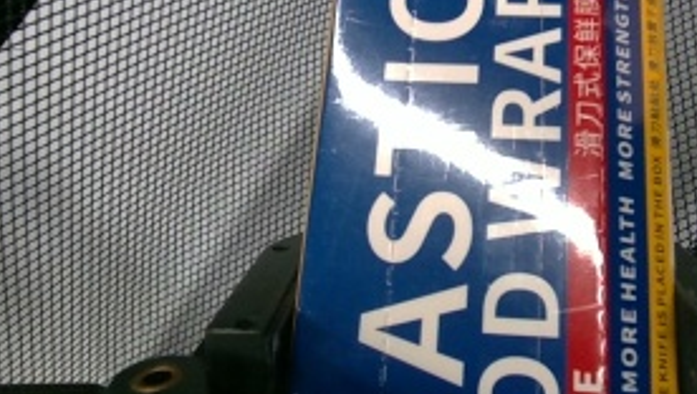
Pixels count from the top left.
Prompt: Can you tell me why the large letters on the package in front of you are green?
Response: The large letters on the package are actually white, not green.

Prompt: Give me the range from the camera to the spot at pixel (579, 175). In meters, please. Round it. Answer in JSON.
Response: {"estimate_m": 0.08}

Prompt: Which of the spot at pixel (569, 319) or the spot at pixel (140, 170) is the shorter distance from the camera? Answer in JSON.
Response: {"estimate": "spot at pixel (569, 319)"}

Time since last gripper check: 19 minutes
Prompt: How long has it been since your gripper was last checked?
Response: 19 minutes

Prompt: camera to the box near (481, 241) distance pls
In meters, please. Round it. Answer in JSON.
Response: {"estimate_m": 0.08}

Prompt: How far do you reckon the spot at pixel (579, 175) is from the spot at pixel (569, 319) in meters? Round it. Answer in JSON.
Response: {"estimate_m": 0.02}

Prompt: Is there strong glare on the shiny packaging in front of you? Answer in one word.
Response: Yes

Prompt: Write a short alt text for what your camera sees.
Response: A blue box of food wrap with large white lettering sits in front of a mesh surface.

